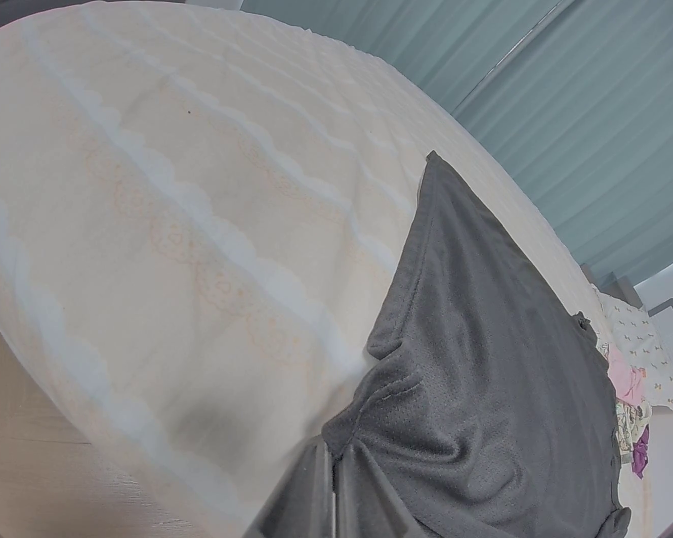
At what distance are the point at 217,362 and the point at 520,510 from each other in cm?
20.0

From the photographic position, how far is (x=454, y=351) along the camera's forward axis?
0.142 meters

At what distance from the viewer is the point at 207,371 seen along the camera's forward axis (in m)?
0.079

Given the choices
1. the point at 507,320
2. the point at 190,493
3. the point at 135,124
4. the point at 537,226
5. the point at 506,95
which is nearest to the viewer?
the point at 190,493

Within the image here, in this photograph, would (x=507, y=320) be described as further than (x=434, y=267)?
Yes

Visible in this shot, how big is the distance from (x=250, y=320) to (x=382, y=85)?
670 millimetres

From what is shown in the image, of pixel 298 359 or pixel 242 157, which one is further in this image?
pixel 242 157

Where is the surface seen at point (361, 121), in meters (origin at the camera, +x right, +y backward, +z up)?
(0.028, -0.289, 0.173)

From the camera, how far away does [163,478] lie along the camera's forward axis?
5.5cm

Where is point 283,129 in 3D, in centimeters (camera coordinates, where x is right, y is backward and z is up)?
(-4.0, -19.0, 10.7)

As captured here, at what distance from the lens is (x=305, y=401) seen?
0.297 feet

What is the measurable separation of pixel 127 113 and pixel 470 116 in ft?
5.431

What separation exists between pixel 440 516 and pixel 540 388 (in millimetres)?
165

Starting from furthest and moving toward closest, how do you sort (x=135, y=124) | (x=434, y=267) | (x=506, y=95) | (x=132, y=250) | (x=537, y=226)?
1. (x=506, y=95)
2. (x=537, y=226)
3. (x=434, y=267)
4. (x=135, y=124)
5. (x=132, y=250)

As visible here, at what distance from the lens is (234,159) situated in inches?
5.61

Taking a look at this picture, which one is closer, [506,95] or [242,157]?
[242,157]

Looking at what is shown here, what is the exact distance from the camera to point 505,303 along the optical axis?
218mm

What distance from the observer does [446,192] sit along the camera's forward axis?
10.82 inches

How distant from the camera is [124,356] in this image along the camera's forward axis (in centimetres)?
6.8

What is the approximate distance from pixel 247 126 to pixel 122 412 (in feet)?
0.589

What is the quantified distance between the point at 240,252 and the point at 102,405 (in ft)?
0.257

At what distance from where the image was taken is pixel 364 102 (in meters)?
0.341

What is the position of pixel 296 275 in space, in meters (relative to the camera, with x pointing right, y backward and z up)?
(-0.018, -0.120, -0.003)
